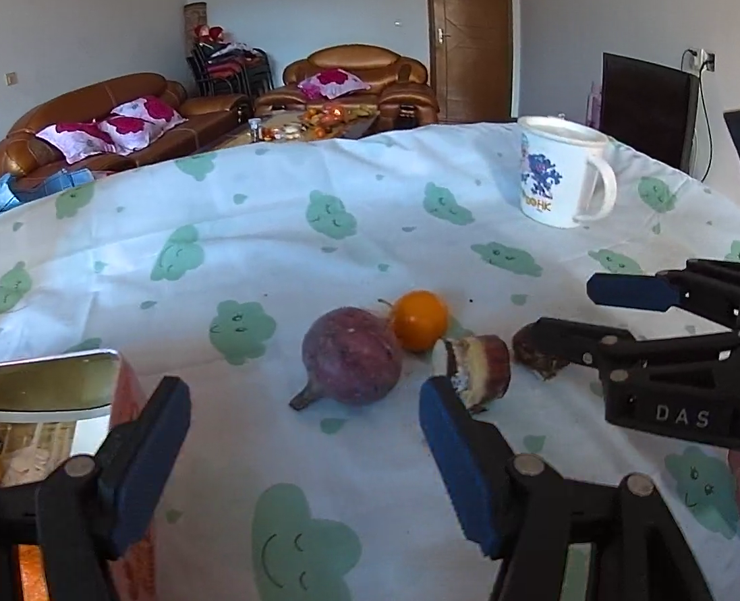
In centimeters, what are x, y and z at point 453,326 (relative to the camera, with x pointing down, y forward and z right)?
(1.7, 26.5, 5.5)

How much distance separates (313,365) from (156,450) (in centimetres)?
11.6

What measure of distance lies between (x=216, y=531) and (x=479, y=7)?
14.860 ft

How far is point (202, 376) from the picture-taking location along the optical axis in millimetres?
224

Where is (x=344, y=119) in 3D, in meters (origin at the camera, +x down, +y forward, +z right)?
(-0.949, 2.028, -0.114)

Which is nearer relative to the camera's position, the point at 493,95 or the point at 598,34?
the point at 598,34

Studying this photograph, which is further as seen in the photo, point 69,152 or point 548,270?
point 69,152

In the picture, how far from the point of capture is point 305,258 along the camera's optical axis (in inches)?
12.78

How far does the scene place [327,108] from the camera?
203.5 centimetres

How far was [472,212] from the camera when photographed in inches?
16.17

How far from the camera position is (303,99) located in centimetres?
304.1

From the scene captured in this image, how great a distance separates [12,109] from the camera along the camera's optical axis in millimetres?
1678

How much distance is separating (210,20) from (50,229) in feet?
14.926

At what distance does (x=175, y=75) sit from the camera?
11.068ft

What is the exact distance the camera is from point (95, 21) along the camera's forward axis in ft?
7.140

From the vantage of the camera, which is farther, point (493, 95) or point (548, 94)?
point (493, 95)

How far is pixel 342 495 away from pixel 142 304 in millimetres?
211

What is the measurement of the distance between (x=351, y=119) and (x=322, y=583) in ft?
7.517

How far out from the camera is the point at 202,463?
0.582 ft

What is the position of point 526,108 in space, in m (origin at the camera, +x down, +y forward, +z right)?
(-1.881, 3.656, 1.655)

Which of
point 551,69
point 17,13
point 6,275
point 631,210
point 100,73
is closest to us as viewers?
point 6,275

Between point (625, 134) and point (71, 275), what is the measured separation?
1.977 m

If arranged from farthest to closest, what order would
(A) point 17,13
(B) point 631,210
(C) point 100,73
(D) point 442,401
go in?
1. (C) point 100,73
2. (A) point 17,13
3. (B) point 631,210
4. (D) point 442,401
